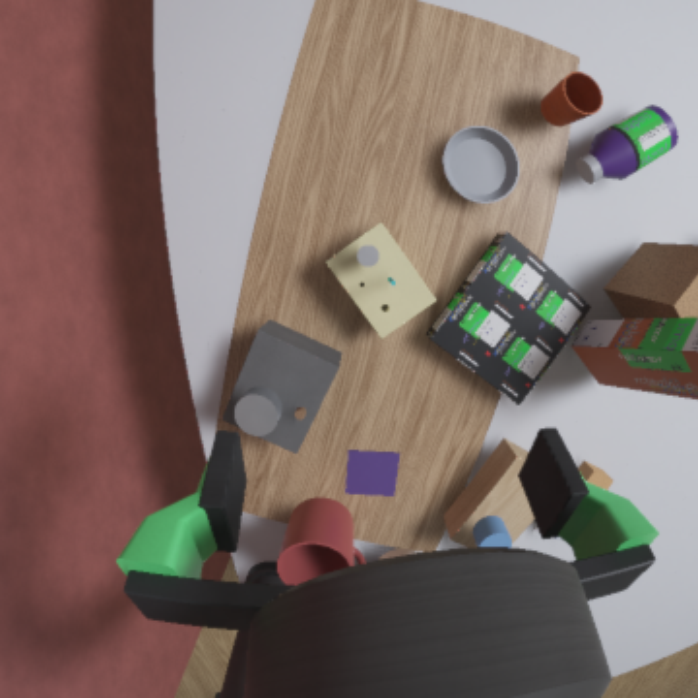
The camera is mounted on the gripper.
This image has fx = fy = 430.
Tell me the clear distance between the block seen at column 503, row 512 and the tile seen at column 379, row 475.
7 cm.

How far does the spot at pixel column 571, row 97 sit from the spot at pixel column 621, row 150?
9 cm.

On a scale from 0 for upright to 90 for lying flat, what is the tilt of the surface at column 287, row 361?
90 degrees.

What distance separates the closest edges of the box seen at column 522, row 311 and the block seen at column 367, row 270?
2 cm.

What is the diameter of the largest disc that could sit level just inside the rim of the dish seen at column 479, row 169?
8 cm.

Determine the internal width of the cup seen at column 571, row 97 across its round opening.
4 cm.

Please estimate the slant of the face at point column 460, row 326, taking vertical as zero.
90 degrees.

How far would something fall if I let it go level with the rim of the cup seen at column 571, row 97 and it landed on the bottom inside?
7 cm.

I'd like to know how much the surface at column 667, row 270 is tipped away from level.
90 degrees.

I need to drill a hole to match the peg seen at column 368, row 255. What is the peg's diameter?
2 cm.

